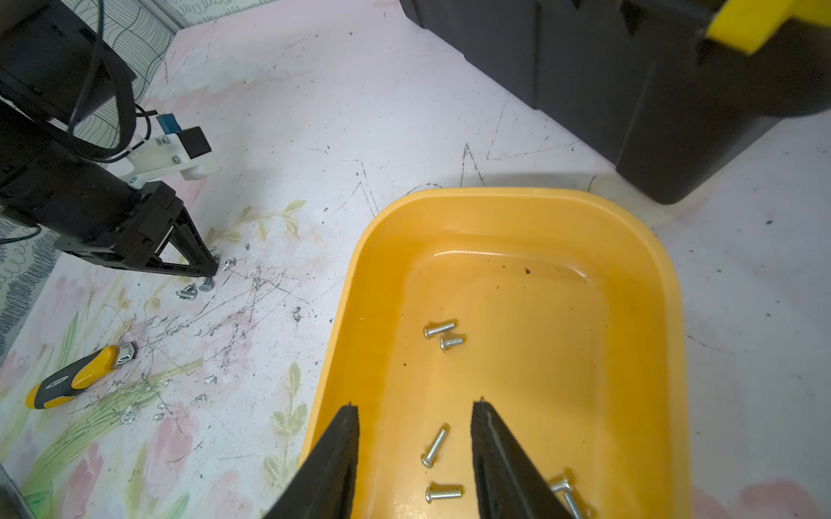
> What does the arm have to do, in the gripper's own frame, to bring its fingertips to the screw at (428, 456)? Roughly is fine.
Move the gripper 1 centimeter right, 11 centimeters down and 5 centimeters forward.
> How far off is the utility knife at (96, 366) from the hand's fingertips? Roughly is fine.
It's 44 centimeters.
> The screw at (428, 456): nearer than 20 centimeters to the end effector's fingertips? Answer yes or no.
Yes.
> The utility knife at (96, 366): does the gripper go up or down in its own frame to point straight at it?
It's down in the gripper's frame.
